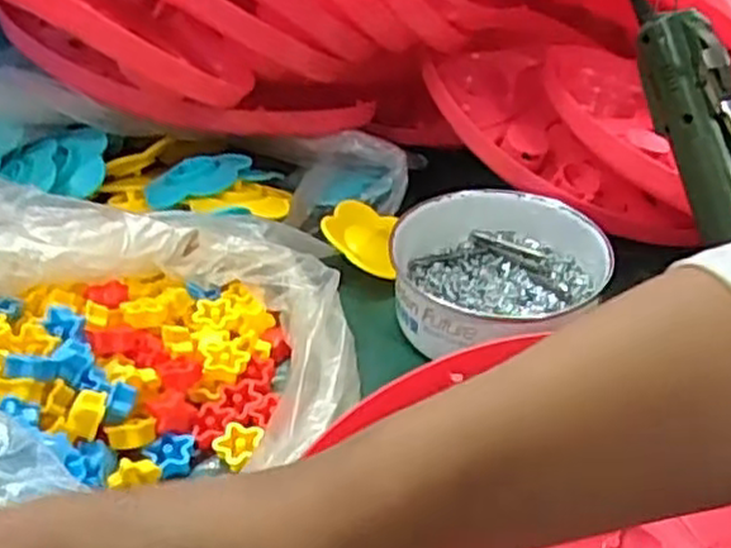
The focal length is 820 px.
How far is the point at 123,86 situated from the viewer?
0.592m

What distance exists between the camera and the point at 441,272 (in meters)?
0.583

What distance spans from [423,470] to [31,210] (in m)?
0.383

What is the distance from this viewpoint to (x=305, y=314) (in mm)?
521

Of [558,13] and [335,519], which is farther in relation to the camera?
[558,13]

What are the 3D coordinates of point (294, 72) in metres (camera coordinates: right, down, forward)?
(-0.045, -0.133, 0.580)

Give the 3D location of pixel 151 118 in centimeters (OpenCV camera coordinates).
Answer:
(-14.6, -10.6, 61.7)

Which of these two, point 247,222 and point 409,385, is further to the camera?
point 247,222

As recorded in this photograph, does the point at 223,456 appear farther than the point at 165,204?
No

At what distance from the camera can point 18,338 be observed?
47.6 centimetres

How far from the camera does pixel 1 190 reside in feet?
1.728

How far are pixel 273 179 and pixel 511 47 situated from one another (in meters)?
0.214

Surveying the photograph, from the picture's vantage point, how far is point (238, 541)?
7.66 inches

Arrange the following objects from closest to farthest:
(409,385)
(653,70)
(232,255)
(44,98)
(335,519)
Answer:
1. (335,519)
2. (409,385)
3. (653,70)
4. (232,255)
5. (44,98)

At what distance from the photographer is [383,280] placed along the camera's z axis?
579mm

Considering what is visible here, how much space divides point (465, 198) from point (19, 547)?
0.443 meters

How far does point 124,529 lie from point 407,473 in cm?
7.1

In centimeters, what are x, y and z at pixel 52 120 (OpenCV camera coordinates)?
(-20.8, -10.0, 60.6)

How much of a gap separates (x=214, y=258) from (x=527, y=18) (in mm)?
303

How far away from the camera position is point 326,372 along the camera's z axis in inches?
18.54

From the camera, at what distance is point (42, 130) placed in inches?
24.17

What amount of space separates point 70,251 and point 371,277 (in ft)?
0.623

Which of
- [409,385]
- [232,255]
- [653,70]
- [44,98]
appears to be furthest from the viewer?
[44,98]
